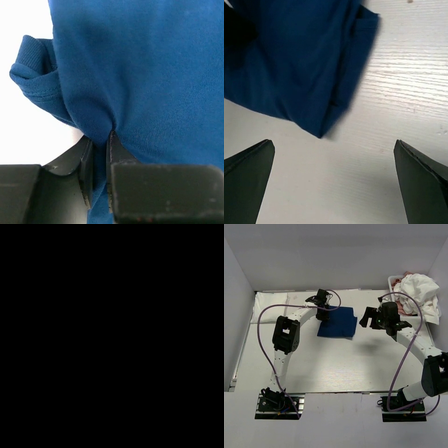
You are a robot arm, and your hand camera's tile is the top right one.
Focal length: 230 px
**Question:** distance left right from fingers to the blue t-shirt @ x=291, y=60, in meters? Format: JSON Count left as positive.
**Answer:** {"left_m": 0.066}

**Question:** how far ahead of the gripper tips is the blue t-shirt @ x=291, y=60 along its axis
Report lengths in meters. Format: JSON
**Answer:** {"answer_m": 0.178}

